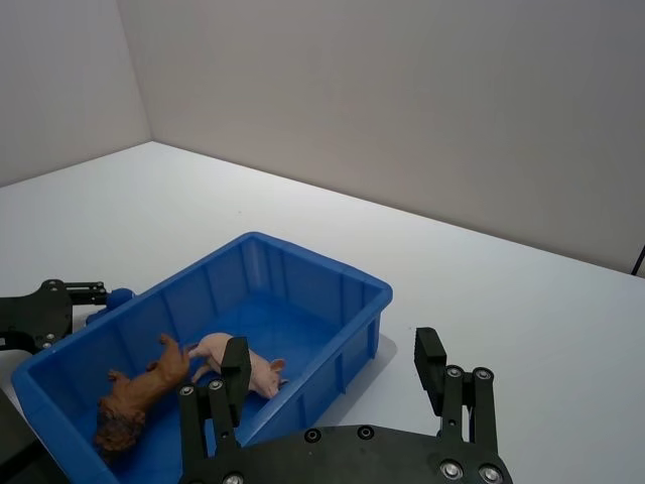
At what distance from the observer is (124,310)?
0.33 meters

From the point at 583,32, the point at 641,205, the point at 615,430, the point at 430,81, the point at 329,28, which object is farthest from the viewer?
the point at 329,28

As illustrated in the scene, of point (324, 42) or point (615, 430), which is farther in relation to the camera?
point (324, 42)

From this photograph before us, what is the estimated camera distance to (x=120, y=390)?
29.7 cm

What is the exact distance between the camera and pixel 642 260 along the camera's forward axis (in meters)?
0.45

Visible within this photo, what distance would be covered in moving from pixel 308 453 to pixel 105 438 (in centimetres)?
22.7

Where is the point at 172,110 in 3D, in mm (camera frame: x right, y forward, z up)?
(-318, 852, 285)

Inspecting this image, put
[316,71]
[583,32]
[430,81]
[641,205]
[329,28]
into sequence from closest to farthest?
[583,32]
[641,205]
[430,81]
[329,28]
[316,71]

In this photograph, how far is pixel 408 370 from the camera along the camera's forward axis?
355 millimetres

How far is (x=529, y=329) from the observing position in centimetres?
39.4

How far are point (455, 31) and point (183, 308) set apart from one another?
1.409ft

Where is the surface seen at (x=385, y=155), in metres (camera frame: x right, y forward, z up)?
(0.097, 0.589, 0.129)

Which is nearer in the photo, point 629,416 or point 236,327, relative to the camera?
point 629,416

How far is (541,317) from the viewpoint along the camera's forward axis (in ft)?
1.33

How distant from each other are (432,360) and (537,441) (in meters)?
0.21

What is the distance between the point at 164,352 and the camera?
33.6 cm

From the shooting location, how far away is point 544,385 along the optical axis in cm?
33.9

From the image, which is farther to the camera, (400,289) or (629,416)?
(400,289)

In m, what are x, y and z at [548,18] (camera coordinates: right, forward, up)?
(0.233, 0.401, 0.228)

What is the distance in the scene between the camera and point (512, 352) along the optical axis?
37.1 cm

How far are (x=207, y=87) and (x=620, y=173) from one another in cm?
66.5

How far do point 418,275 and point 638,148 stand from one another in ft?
0.85

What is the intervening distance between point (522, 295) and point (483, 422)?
346 mm
